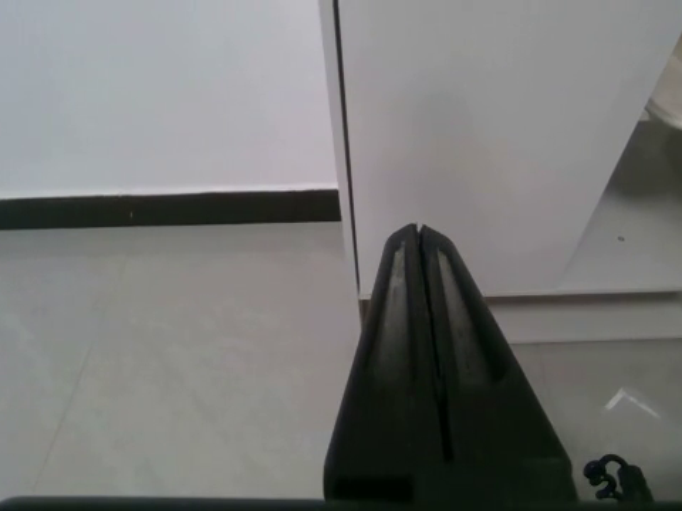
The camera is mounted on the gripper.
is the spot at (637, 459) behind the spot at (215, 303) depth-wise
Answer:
no
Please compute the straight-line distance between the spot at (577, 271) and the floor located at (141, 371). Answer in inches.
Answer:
The segment joining the spot at (577, 271) and the floor located at (141, 371) has a length of 20.7 in.
